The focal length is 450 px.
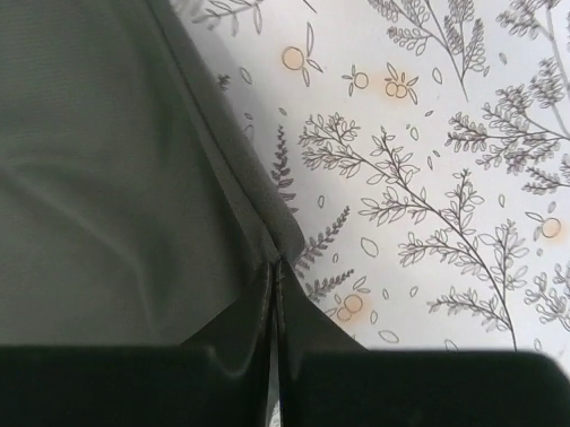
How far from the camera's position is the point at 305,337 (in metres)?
0.084

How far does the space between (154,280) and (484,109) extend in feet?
0.499

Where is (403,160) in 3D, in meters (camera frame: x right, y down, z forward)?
(0.048, -0.021, 0.182)

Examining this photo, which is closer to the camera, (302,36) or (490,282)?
(302,36)

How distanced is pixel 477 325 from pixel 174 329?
0.452ft

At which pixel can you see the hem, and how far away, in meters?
(225,149), 0.166 meters

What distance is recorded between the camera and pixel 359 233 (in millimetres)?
188

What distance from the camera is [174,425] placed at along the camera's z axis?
3.0 centimetres

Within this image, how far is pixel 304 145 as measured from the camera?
6.94 inches

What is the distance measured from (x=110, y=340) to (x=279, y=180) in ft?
0.332

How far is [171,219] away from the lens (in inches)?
6.97

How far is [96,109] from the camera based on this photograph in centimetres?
16.5

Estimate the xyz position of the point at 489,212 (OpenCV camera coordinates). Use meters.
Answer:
(0.088, 0.000, 0.192)

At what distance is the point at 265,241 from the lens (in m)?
0.176

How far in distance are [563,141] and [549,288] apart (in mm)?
67

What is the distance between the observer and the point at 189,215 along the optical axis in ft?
0.579

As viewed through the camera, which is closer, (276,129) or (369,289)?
(276,129)
